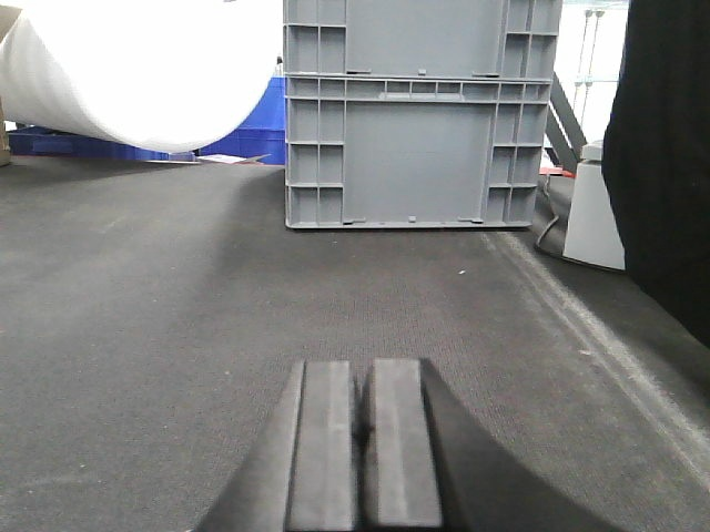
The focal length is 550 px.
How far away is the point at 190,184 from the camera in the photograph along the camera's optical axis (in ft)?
3.817

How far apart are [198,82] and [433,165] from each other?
2.316ft

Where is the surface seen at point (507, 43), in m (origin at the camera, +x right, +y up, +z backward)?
(0.222, 0.298, -0.805)

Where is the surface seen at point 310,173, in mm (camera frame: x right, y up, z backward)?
(-67, 113, -831)

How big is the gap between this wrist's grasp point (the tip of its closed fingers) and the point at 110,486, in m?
0.280

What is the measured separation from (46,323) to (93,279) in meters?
0.116

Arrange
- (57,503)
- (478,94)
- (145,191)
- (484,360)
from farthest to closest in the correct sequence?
(145,191)
(478,94)
(484,360)
(57,503)

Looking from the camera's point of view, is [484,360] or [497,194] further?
[497,194]

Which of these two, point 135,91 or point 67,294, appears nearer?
point 67,294

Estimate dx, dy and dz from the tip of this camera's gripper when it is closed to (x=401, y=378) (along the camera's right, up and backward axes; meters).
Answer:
(0.009, 0.005, 0.015)

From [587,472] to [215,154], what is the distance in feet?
5.053

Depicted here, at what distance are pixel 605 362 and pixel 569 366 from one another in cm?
3.5

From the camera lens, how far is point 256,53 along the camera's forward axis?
1393mm

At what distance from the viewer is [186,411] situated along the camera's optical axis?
0.404 metres

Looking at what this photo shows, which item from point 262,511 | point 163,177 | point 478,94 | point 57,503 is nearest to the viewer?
point 262,511

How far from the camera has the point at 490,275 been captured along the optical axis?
0.695 metres

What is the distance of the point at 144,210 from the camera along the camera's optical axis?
37.72 inches

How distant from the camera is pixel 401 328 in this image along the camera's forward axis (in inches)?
21.55

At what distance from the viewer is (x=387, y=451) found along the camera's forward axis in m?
0.104

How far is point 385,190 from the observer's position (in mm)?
852

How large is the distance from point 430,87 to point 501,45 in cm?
11.6

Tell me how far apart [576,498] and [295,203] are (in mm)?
599

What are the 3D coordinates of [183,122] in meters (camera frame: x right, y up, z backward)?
(-0.401, 0.296, -1.300)

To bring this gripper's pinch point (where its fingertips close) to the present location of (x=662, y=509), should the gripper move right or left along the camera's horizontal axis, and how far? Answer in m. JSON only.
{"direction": "right", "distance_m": 0.180}

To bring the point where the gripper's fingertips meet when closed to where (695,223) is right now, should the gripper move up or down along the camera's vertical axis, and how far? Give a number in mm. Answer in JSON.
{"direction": "up", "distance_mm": 50}

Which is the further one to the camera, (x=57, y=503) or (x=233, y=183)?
(x=233, y=183)

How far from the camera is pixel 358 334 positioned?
0.532 metres
